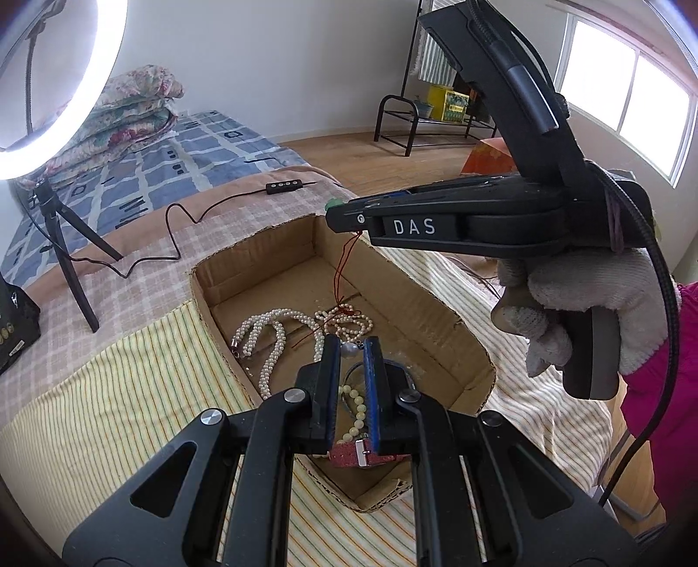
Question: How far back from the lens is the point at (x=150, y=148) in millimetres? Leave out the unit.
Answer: 668

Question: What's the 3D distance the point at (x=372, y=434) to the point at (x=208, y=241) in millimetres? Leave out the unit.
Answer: 358

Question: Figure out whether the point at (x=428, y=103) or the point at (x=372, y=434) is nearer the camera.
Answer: point at (x=372, y=434)

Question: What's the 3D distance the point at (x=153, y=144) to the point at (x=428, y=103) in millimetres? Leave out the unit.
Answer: 1816

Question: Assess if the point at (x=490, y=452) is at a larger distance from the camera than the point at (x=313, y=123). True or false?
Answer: False

